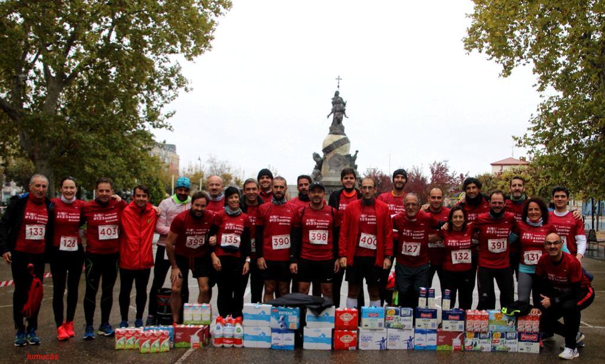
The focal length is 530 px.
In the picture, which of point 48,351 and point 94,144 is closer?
point 48,351

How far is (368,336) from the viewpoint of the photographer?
618 cm

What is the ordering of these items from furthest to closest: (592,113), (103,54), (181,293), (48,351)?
(103,54) > (592,113) > (181,293) > (48,351)

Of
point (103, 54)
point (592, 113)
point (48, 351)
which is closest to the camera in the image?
point (48, 351)

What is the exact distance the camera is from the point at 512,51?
18.1m

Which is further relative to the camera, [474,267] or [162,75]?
[162,75]

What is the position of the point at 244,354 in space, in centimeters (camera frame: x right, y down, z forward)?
(-64, 192, 592)

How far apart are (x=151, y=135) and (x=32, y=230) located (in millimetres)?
15216

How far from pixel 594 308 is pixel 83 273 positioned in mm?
10575

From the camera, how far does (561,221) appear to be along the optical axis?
22.6 feet

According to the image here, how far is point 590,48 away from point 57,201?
1459cm

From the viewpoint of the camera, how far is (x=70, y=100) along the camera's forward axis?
21.3 metres

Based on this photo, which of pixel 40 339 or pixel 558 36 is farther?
pixel 558 36

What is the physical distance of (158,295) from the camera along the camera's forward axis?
6855mm

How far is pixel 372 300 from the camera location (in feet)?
22.4

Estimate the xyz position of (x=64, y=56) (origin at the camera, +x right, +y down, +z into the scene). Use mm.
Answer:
(-8029, -4239, 17938)

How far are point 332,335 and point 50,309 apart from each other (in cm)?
456

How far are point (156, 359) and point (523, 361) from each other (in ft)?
13.1

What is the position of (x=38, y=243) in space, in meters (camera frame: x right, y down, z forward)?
(-3.08, 0.72, 6.19)

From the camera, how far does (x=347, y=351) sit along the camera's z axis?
6.12 m

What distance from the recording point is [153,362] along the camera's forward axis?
5562mm

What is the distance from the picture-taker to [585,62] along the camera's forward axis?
50.0 feet

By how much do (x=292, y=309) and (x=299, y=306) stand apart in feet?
0.41
